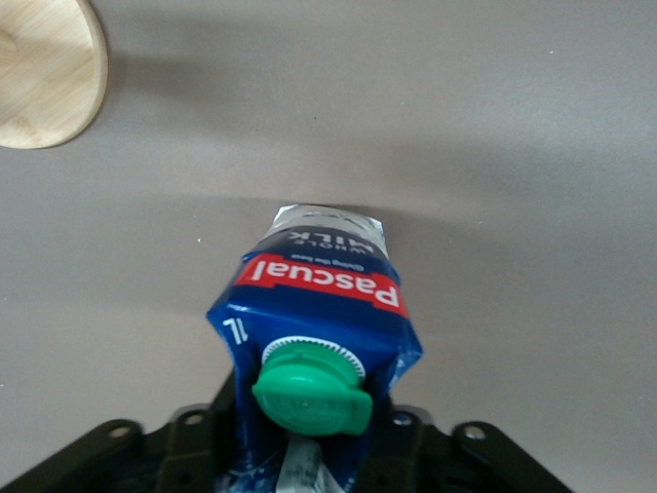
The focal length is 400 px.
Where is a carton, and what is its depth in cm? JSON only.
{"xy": [319, 309], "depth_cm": 11.8}
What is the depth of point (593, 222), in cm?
29.3
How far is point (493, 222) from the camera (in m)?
0.294
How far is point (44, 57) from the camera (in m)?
0.257
